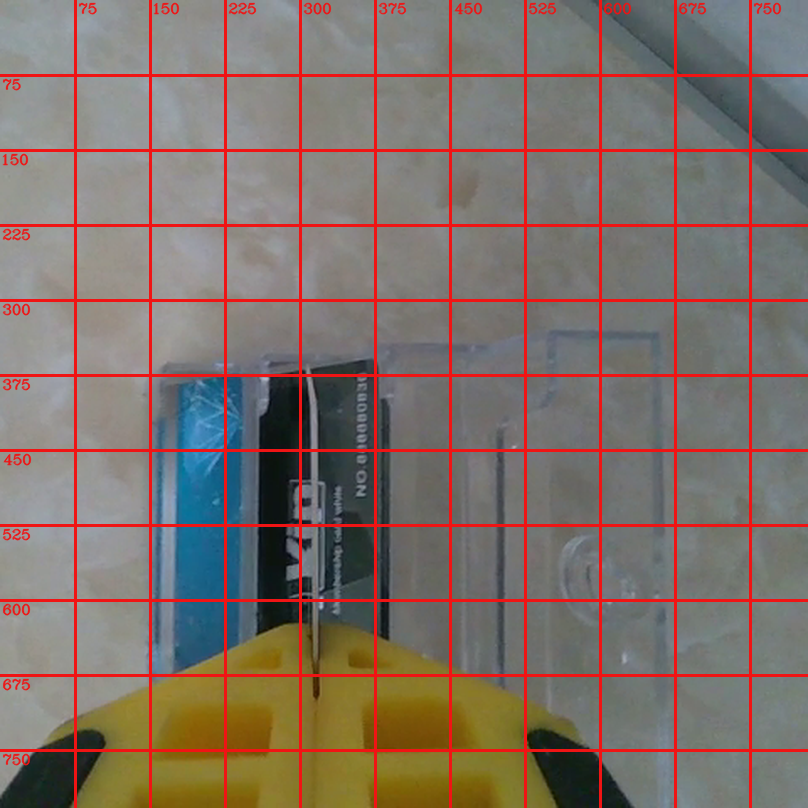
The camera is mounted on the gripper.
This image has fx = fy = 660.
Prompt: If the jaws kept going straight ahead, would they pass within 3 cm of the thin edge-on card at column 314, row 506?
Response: yep

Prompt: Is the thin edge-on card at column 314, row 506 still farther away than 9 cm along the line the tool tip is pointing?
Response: nope

